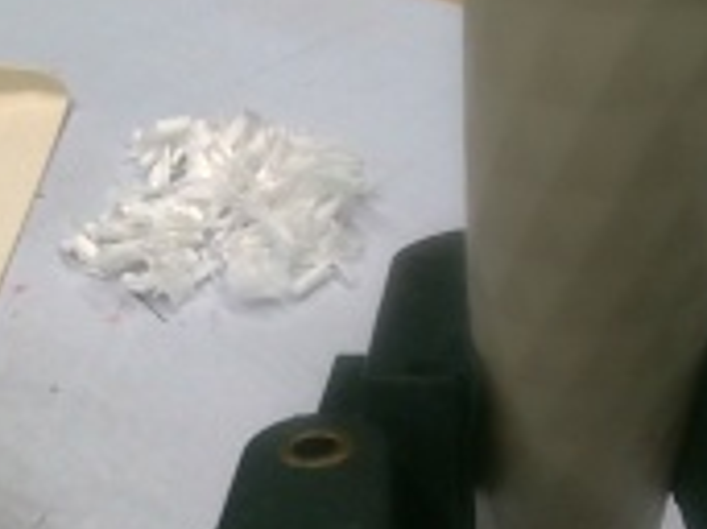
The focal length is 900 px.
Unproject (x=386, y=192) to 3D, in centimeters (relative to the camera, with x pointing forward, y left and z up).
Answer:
(40.1, -1.6, 3.2)

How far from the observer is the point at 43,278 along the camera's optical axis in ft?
1.213

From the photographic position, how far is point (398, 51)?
50.7cm

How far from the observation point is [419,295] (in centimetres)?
9.3

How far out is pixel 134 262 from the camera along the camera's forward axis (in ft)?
1.225

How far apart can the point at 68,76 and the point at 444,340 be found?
1.504ft

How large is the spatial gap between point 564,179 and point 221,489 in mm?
236

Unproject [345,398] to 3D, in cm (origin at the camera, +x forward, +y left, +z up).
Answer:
(8.3, 0.0, -1.2)

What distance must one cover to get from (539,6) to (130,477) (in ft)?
0.848

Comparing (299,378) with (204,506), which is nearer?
(204,506)

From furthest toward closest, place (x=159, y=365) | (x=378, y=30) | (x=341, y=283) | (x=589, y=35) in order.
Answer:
(x=378, y=30), (x=341, y=283), (x=159, y=365), (x=589, y=35)

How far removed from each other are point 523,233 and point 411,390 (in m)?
0.017

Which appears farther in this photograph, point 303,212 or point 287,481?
point 303,212

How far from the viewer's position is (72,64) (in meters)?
0.513

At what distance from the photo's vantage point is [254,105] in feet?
1.533

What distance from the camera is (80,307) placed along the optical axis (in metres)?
0.355

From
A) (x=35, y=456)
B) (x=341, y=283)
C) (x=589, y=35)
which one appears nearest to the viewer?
(x=589, y=35)

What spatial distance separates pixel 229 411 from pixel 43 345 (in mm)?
78

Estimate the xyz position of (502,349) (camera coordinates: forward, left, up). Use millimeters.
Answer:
(81, -14, -8)

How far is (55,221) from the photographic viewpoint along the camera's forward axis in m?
0.399

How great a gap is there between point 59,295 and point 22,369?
0.039 metres

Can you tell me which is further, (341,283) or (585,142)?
(341,283)

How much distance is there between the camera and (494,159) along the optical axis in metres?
0.071
